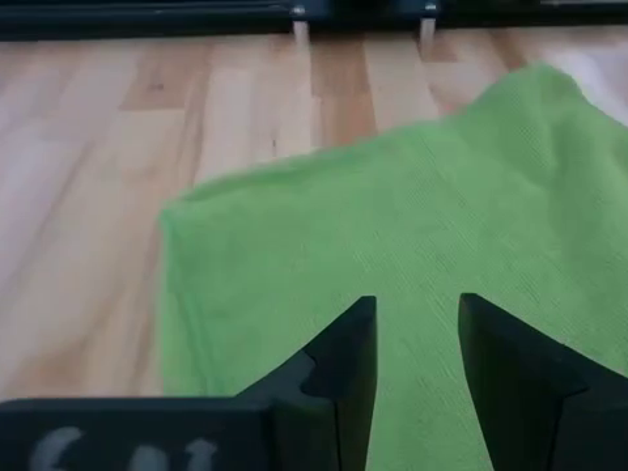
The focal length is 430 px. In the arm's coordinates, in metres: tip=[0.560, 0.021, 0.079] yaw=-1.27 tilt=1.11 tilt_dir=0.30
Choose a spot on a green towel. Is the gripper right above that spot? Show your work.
Green towel: pixel (513, 202)
Where the gripper would land: (404, 418)
Error right in the picture ≈ 0.066 m
Error up in the picture ≈ 0.118 m
Picture right, in the arm's axes = (cos(yaw), sin(yaw)) = (cos(-1.27), sin(-1.27)) = (0.296, -0.955)
Picture up, in the arm's axes = (-sin(yaw), cos(yaw)) = (0.955, 0.296)
Move = error right · picture right + error up · picture up = 0.066 · (0.296, -0.955) + 0.118 · (0.955, 0.296) = (0.132, -0.028) m
New position = tip + move = (0.560, 0.021) + (0.132, -0.028) = (0.692, -0.007) m
Distance to move = √(0.132² + (-0.028)²) = 0.135 m
Lined up (within 0.02 m)? 0.135 ≥ 0.02, so no
